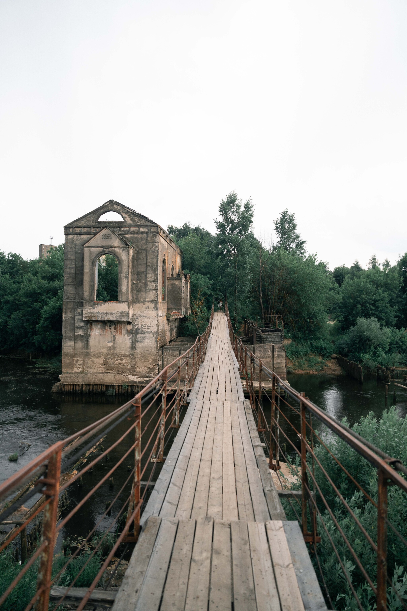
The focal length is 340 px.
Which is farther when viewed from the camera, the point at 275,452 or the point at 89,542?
the point at 275,452

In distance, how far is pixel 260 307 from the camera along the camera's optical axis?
1206 inches

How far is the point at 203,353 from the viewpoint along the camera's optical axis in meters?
12.6

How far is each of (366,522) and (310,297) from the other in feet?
83.3

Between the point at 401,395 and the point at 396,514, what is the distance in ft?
60.5

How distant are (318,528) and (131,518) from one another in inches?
118

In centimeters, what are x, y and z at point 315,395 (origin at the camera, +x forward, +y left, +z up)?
(1978, -647, -519)

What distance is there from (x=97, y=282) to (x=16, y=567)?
1965 cm

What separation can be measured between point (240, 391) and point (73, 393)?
1388cm

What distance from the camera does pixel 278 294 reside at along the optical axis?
98.4 ft

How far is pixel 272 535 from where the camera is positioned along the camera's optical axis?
271 cm

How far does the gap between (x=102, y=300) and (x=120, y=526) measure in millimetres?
14665

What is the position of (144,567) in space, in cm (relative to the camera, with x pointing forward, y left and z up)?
(238, 41, -182)

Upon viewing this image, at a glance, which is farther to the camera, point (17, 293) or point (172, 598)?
point (17, 293)

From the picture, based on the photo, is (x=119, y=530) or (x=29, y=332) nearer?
(x=119, y=530)

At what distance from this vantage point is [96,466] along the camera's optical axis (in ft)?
37.1

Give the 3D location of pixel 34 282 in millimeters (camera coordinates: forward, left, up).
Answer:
(27625, 13634, 1849)

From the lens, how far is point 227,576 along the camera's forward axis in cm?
231

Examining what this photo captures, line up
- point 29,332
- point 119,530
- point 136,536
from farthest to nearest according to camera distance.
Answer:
point 29,332
point 119,530
point 136,536

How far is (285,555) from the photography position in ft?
8.14

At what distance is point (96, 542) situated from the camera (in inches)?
281

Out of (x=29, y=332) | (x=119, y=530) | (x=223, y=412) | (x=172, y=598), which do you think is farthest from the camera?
(x=29, y=332)

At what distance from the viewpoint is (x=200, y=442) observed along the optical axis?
4.76 metres
